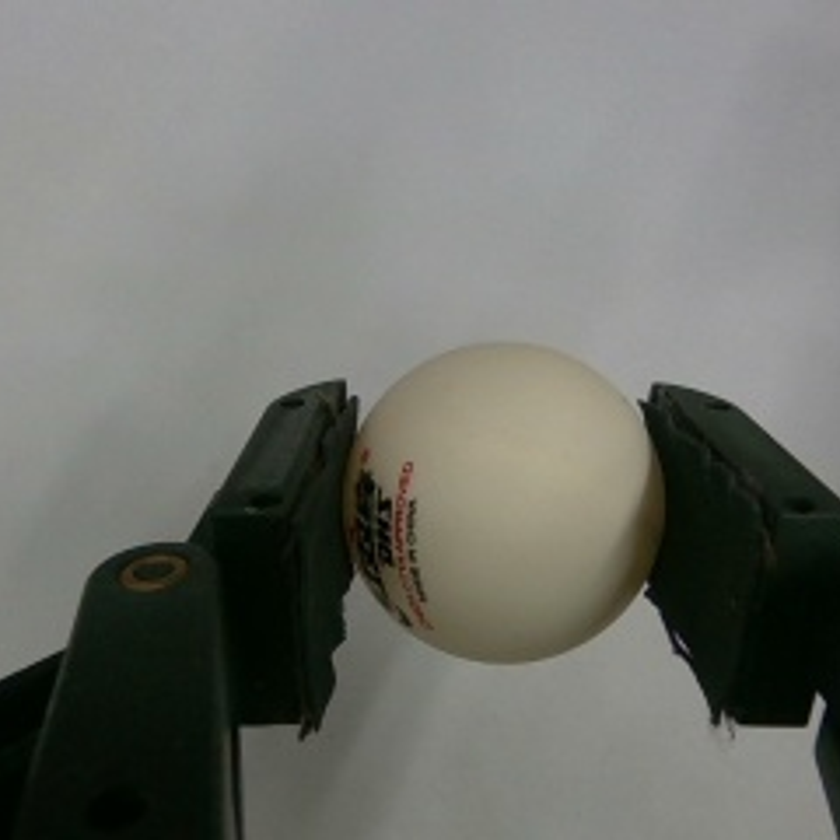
(1) Can you estimate how wide the ping-pong ball near (502, 477) actually is?
Solution: 3.3 cm
